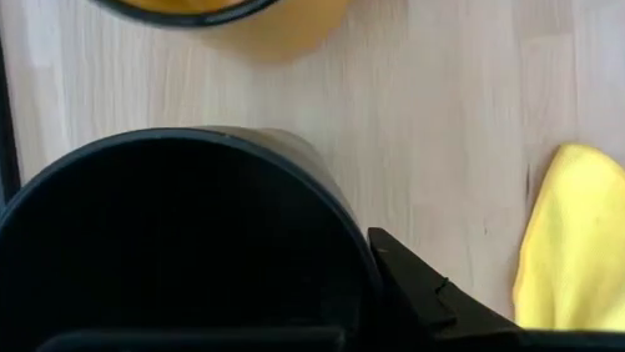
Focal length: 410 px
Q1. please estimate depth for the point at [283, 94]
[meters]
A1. 0.366 m

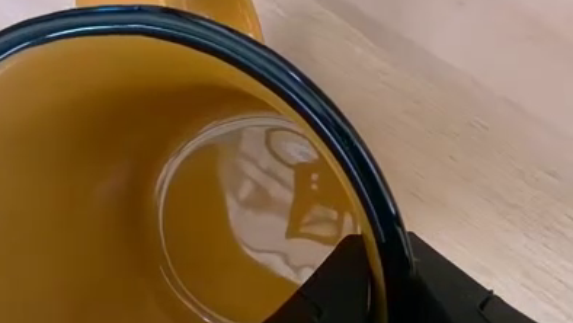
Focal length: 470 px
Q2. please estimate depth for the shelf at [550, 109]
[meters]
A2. 0.273 m

